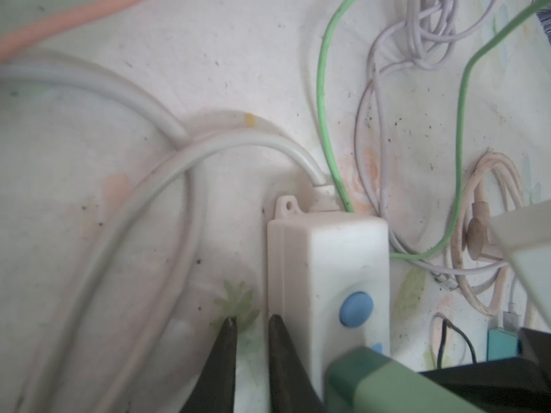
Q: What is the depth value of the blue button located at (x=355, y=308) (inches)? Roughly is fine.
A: 4 in.
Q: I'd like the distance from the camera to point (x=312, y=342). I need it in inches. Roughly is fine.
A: 3 in.
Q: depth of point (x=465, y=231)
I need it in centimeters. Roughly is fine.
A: 23 cm.
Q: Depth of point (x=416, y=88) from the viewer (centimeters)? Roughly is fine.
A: 19 cm.
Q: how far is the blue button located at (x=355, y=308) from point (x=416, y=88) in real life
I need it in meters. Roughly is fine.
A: 0.17 m.
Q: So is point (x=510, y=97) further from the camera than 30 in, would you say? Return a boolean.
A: False
